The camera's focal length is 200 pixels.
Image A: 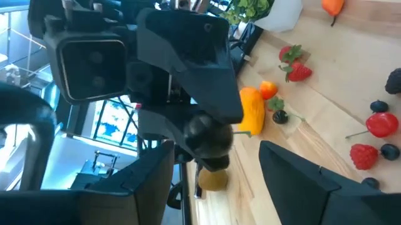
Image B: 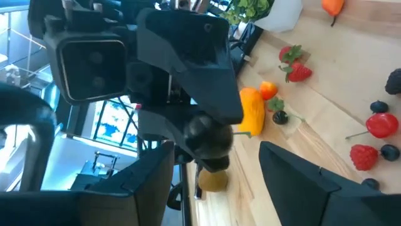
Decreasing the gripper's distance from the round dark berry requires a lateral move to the right.
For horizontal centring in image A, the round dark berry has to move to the left.
